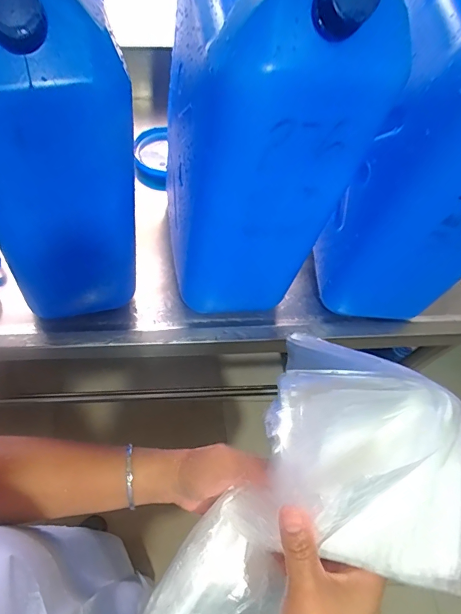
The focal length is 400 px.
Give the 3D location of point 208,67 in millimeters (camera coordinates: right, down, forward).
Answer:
(-26, -210, 391)

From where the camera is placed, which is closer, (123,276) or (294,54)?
(294,54)

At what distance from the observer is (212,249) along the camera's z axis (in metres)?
0.558

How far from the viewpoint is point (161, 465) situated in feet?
1.076

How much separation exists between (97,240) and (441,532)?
0.472 m

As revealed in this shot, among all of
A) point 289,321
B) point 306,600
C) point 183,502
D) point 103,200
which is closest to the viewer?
point 306,600

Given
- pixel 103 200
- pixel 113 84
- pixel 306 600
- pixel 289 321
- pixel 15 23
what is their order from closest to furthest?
pixel 306 600
pixel 15 23
pixel 113 84
pixel 103 200
pixel 289 321

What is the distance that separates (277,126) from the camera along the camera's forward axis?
1.243 ft

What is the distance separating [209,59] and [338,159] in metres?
0.149

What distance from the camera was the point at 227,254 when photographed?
55.5cm

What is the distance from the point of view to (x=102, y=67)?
1.143 feet

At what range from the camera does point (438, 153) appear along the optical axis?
467 millimetres

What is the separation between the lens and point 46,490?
31.3 cm

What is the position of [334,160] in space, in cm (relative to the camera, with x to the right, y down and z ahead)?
(9.1, -13.3, 42.7)

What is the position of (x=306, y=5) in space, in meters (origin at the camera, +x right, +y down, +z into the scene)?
(0.049, -0.216, 0.339)

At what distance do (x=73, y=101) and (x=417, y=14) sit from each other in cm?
38.4

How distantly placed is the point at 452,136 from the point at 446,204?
2.92 inches

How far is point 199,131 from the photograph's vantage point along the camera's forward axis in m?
0.434

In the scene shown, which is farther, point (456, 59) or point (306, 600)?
point (456, 59)

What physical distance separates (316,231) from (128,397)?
54.6 cm

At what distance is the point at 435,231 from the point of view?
0.531 m

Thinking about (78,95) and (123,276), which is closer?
(78,95)

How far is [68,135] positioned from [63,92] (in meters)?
0.056
